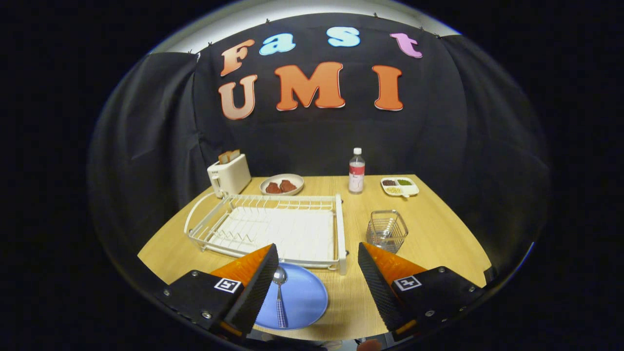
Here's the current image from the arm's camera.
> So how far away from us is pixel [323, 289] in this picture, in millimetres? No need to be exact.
224 mm
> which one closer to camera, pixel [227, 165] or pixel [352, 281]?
pixel [352, 281]
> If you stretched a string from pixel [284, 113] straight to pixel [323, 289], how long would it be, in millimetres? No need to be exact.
824 mm
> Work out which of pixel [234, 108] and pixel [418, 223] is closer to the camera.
pixel [418, 223]
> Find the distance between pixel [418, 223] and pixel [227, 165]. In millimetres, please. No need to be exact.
713 mm
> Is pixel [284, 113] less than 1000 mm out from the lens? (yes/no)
yes
